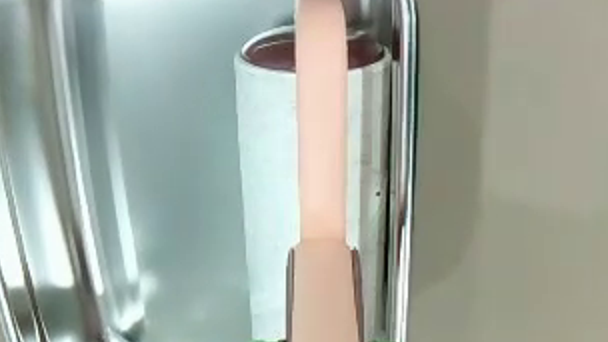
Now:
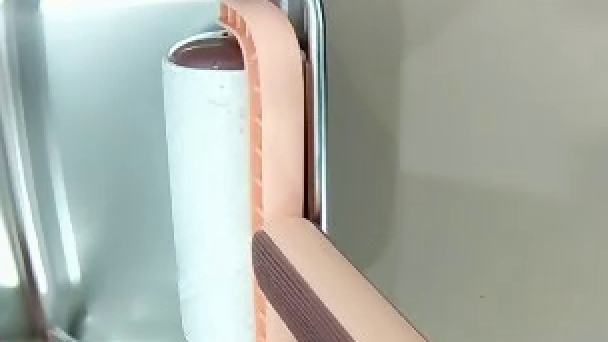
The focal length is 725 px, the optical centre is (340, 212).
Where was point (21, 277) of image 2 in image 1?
[75, 277]
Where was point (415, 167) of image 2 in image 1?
[497, 171]
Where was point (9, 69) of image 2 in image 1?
[66, 59]
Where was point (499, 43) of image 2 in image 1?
[589, 42]
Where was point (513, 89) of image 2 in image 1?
[602, 91]
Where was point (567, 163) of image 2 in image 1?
out of view
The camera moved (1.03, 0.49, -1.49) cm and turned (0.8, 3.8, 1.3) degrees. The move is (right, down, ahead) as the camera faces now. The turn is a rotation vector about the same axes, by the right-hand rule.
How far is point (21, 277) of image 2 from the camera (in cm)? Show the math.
Same point in image 1: (75, 277)
Lens distortion: too large to triangulate
Estimated depth ≈ 26.2 cm
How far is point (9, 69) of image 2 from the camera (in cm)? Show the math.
Same point in image 1: (66, 59)
Lens distortion: too large to triangulate
Estimated depth ≈ 23.8 cm
